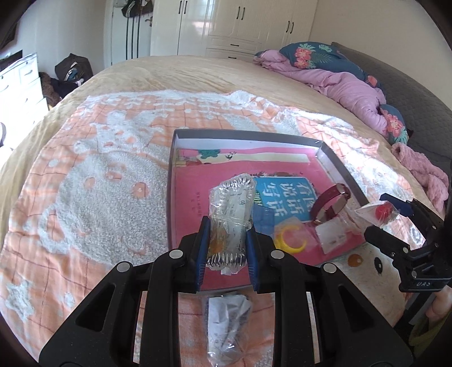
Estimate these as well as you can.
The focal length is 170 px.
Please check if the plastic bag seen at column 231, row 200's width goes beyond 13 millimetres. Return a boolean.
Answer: true
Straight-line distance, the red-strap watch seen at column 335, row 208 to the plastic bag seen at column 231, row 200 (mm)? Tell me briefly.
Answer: Roughly 189 millimetres.
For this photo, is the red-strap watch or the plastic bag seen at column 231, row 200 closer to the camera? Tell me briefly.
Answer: Looks like the plastic bag.
